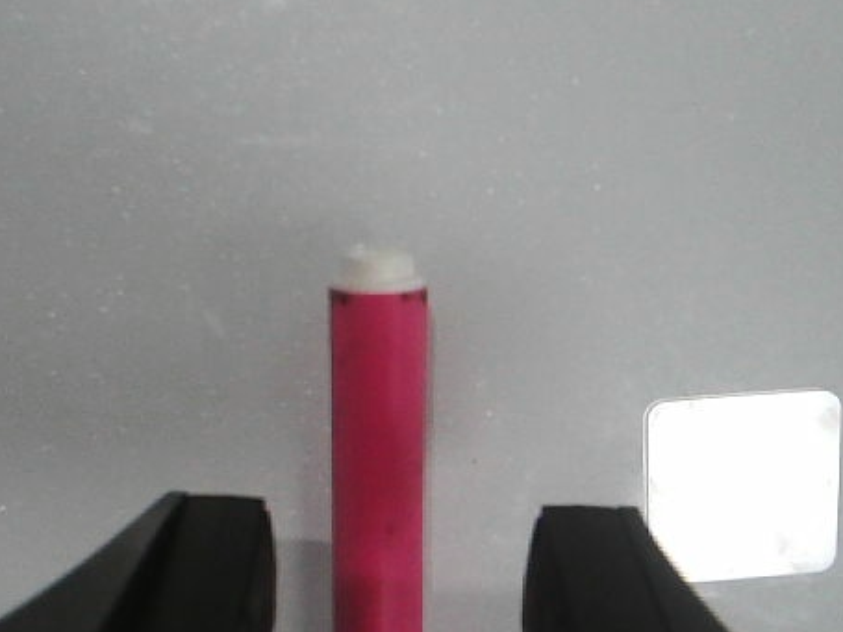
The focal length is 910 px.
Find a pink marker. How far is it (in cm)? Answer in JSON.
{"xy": [380, 297], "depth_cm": 13.9}
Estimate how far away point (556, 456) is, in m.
0.16
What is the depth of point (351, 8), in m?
0.14
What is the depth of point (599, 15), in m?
0.14
